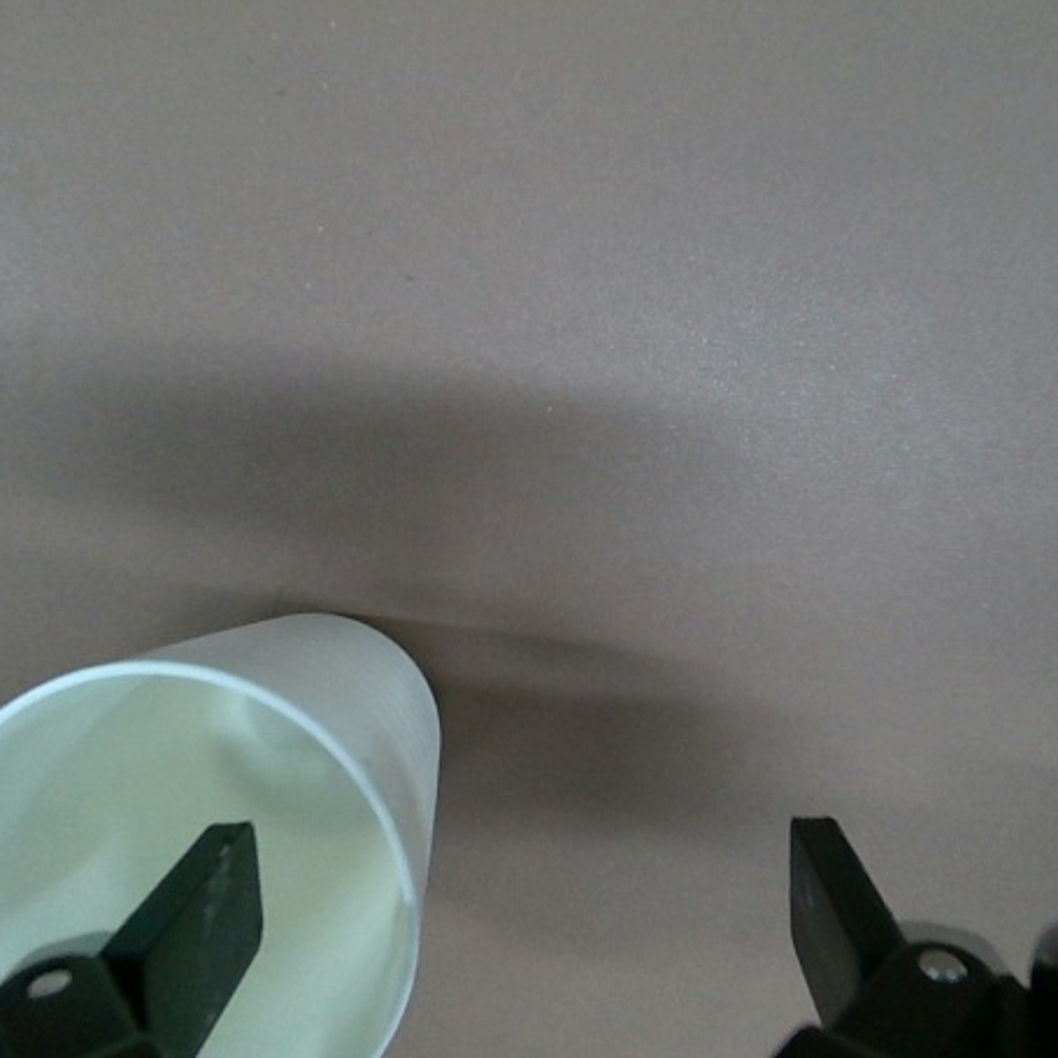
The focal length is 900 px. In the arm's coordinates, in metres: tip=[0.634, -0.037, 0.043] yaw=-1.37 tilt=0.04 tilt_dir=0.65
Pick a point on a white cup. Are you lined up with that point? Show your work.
White cup: at (47, 803)
Spot straight below the gripper: (536, 748)
Gap right in the image ≈ -0.083 m
Gap up in the image ≈ 0.010 m (as if seen from straight overhead; perspective puts the point's pixel below the landing spot)
Image right, in the arm's axes = (cos(yaw), sin(yaw)) = (cos(-1.37), sin(-1.37)) = (0.199, -0.980)
Image up, in the arm's axes = (-sin(yaw), cos(yaw)) = (0.980, 0.199)
Move = gap right * image right + gap up * image up = -0.083 * (0.199, -0.980) + 0.010 * (0.980, 0.199) = (-0.007, 0.083) m
Goal = tip + move = (0.634, -0.037) + (-0.007, 0.083) = (0.627, 0.046) m
Distance to move = sqrt((-0.007)^2 + 0.083^2) = 0.083 m
Lined up (within 0.02 m)? 0.083 >= 0.02, so no
